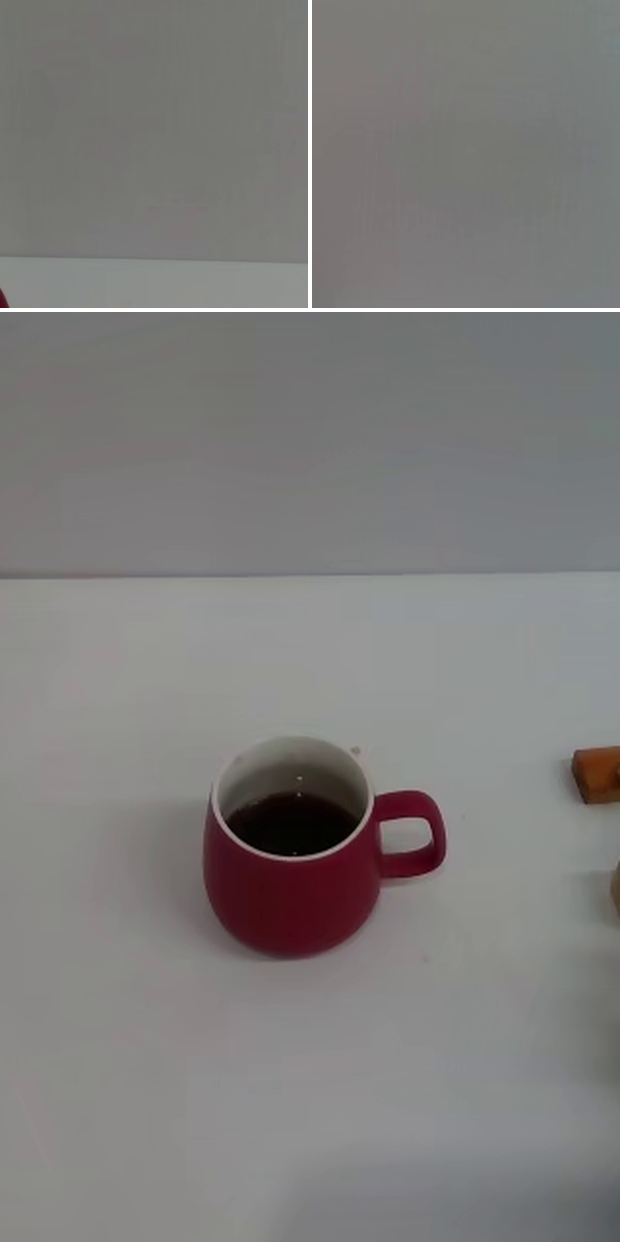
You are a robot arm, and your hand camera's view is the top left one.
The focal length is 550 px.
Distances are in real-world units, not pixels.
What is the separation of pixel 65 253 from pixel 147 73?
186 mm

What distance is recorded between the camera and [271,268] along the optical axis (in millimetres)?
471

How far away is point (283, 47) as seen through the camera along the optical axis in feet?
1.471

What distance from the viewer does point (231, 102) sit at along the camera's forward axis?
1.521 ft

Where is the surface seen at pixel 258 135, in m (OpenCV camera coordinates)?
(0.088, -0.016, 0.465)

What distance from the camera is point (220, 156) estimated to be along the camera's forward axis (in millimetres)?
474

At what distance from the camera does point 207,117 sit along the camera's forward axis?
470 mm

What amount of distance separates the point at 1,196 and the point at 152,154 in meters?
0.151

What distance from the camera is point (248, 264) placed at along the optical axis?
48.1 cm

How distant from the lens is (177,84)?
1.535 ft

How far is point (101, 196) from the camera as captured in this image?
1.639 ft

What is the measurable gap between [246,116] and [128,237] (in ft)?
0.503

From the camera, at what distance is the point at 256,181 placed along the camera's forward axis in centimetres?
47.3

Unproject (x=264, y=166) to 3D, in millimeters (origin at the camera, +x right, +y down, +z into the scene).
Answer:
(94, 11, 470)

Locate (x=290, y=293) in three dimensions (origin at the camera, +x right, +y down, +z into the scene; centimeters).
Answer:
(10.2, 10.5, 41.3)

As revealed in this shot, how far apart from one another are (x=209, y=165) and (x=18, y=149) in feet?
0.571

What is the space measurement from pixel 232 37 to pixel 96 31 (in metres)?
0.114

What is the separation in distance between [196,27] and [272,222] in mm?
178
